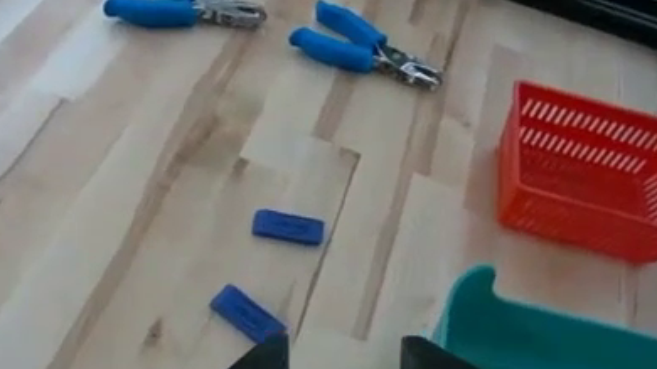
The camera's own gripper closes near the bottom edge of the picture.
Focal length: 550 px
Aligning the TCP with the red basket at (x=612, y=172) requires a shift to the right.
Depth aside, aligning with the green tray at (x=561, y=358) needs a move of 16.1 centimetres right and 12.4 centimetres down.
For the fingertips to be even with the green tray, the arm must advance 21.4 centimetres.
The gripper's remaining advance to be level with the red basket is 36.2 centimetres.
